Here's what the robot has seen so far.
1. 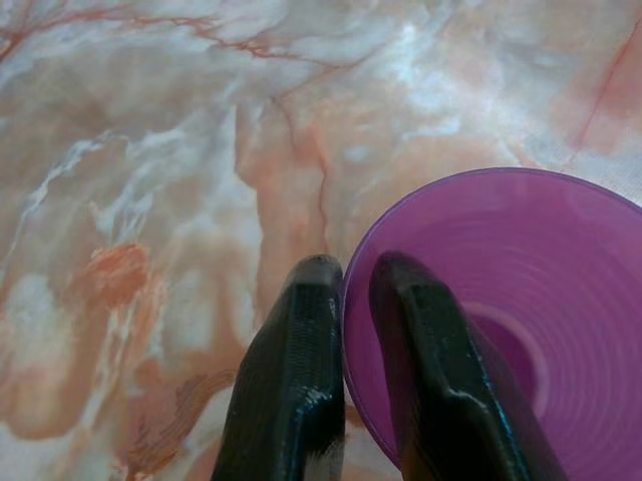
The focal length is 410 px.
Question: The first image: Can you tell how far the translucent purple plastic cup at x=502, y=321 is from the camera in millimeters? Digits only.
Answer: 142

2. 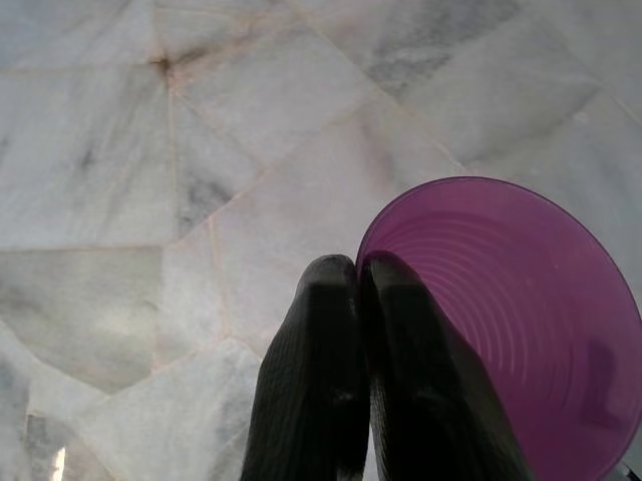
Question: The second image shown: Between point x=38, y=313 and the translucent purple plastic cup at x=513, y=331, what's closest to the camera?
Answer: translucent purple plastic cup at x=513, y=331

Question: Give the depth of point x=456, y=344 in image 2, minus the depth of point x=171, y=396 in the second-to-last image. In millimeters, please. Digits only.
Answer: -111

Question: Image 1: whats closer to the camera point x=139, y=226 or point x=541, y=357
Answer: point x=541, y=357

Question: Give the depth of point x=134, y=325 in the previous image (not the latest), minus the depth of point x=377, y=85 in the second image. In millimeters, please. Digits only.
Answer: -500

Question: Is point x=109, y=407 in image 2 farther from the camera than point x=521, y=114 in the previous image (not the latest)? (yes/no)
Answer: Yes.

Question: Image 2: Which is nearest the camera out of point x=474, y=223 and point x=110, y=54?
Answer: point x=474, y=223

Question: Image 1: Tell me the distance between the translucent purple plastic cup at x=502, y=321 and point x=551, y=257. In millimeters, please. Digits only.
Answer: 29

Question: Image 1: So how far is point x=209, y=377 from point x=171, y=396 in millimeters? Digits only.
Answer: 19

